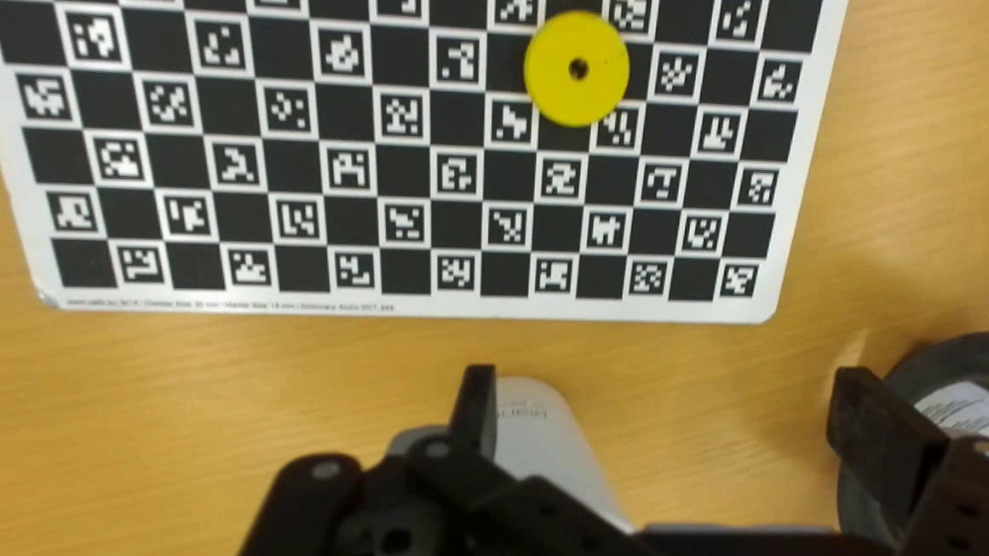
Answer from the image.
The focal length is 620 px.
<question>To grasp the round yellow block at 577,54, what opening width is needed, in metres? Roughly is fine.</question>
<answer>0.04 m.</answer>
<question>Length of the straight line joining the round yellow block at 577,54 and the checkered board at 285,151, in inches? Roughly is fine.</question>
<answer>4 in.</answer>
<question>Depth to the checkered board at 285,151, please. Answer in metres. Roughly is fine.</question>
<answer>0.23 m.</answer>
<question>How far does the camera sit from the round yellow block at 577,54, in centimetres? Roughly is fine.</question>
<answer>21 cm.</answer>
